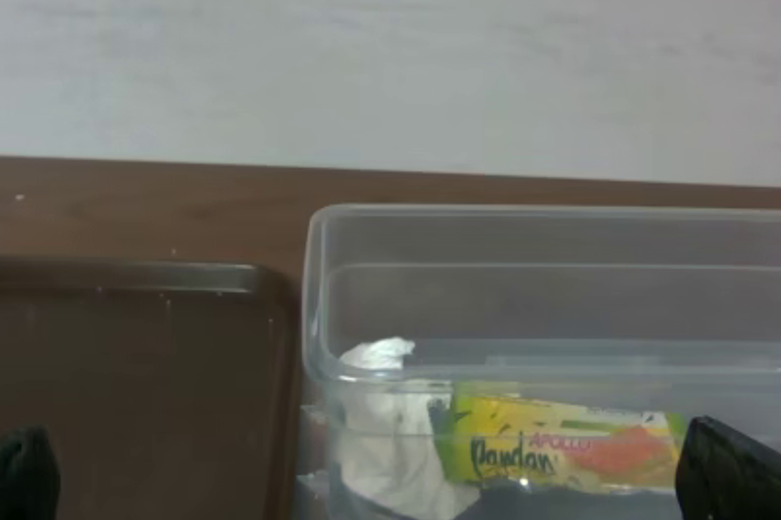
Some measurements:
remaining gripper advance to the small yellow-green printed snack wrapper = 16.2 cm
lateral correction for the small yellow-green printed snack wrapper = 8.2 cm to the right
